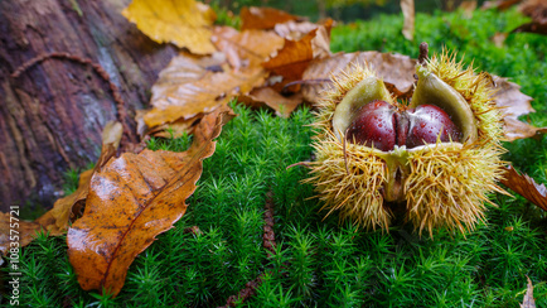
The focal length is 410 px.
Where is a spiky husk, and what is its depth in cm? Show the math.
Location: (426, 168)
Edge pixels: (308, 181), (502, 150)
Span in the image = sqrt((502 - 308)**2 + (181 - 150)**2) = 196 px
Real span ~ 6.4 cm
Distance = focal length * real span / span in the image = 410 * 6.4 / 196 = 13.4 cm
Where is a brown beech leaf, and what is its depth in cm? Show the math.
Location: (136, 205)
Edge pixels: (78, 280), (224, 106)
Span in the image = sqrt((224 - 78)**2 + (280 - 106)**2) = 227 px
Real span ~ 7.9 cm
Distance = focal length * real span / span in the image = 410 * 7.9 / 227 = 14.3 cm
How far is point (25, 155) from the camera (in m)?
0.21
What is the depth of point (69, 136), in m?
0.21
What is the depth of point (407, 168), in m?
0.13
